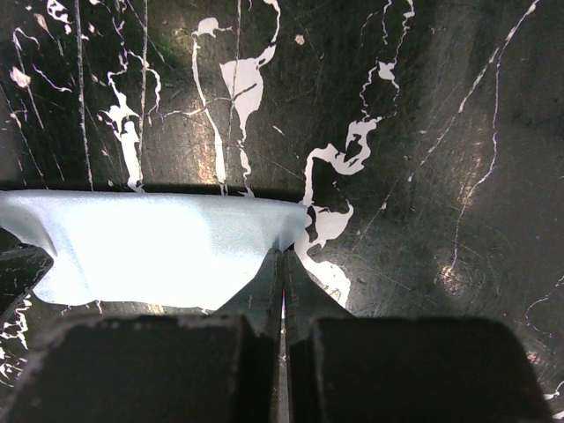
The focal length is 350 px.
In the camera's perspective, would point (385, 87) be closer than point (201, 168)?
Yes

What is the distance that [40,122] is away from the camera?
129 millimetres

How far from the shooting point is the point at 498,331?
33mm

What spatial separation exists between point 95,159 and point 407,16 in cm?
12.1

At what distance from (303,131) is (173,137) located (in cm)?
4.8

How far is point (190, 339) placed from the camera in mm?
33

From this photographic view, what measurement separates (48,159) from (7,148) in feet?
0.056

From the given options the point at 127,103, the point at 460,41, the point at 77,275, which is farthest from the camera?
the point at 77,275

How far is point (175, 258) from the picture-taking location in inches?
6.23

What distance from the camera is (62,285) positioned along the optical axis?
17.7 cm

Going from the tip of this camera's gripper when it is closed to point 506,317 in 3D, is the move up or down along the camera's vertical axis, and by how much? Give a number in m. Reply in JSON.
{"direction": "down", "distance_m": 0.028}

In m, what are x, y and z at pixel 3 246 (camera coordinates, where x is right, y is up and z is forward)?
(-0.129, -0.014, 0.156)

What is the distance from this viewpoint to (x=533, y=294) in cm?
14.9

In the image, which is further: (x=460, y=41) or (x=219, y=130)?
(x=219, y=130)

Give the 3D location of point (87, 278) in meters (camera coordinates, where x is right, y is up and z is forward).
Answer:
(-0.100, -0.032, 0.172)

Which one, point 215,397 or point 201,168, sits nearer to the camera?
point 215,397

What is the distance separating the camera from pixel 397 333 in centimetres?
3.3

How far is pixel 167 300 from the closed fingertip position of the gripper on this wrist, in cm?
6.8

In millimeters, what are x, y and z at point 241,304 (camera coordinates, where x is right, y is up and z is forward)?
(-11, -23, 88)

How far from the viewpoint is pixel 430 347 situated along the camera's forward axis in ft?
0.105

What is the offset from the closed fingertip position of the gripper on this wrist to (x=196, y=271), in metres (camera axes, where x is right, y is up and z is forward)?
(-0.040, -0.007, 0.012)

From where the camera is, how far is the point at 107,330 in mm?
33

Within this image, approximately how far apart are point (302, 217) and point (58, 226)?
11.1 centimetres

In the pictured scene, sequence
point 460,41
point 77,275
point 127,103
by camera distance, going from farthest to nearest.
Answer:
point 77,275 → point 127,103 → point 460,41

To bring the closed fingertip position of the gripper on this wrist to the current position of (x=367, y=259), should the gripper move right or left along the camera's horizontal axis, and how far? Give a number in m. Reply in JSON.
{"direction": "right", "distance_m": 0.037}

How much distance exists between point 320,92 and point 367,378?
0.324 ft

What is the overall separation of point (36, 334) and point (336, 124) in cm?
21.7
